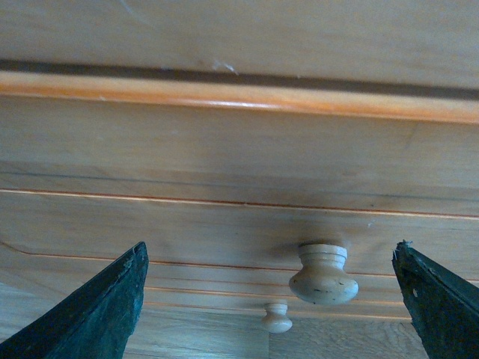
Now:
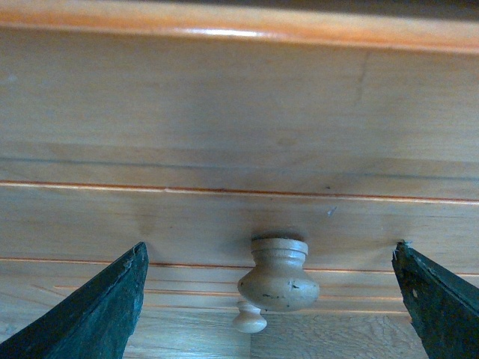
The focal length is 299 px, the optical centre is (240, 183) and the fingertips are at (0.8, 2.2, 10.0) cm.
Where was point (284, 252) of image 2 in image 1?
[329, 255]
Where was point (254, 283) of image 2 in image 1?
[306, 280]
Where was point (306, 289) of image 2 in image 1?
[349, 286]
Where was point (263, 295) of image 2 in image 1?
[314, 289]
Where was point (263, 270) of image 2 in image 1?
[312, 270]
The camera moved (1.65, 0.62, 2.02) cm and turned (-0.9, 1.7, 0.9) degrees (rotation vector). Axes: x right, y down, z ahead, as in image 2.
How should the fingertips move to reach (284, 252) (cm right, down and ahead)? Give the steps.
Same point in image 1: (329, 255)
Lens distortion: small
Corrected for the turn = (329, 255) rotated by (0.9, -1.7, -0.9) degrees = (320, 248)
Parallax in x = 320 - 284 = 36 px
Pixels from centre = 320 - 240 = 80 px
Depth = (focal length * move right - pixels from centre * move ahead) / parallax = (299 * 1.65 - 80 * 2.02) / 36 = (493.35 - 161.6) / 36 = 331.75 / 36 = 9.2 cm
Right of the camera = (x - centre x) * depth / focal length = (284 - 240) * 9.2 / 299 = 1.4 cm
Down from the camera = (y - centre y) * depth / focal length = (252 - 183) * 9.2 / 299 = 2.1 cm
Offset = (right, down, depth) - fingertips = (1.4, 2.1, 9.2) - (0.8, 2.2, 10.0) = (0.6, -0.1, -0.8) cm
Between the fingers? yes
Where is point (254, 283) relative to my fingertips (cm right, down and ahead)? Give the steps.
Same point in image 1: (306, 280)
Lens distortion: small
Corrected for the turn = (306, 280) rotated by (0.9, -1.7, -0.9) degrees = (298, 273)
Parallax in x = 298 - 254 = 44 px
Pixels from centre = 298 - 240 = 58 px
Depth = (focal length * move right - pixels from centre * move ahead) / parallax = (299 * 1.65 - 58 * 2.02) / 44 = (493.35 - 117.16) / 44 = 376.19 / 44 = 8.5 cm
Right of the camera = (x - centre x) * depth / focal length = (254 - 240) * 8.5 / 299 = 0.4 cm
Down from the camera = (y - centre y) * depth / focal length = (283 - 183) * 8.5 / 299 = 2.8 cm
Offset = (right, down, depth) - fingertips = (0.4, 2.8, 8.5) - (0.8, 2.2, 10.0) = (-0.4, 0.6, -1.5) cm
Between the fingers? yes
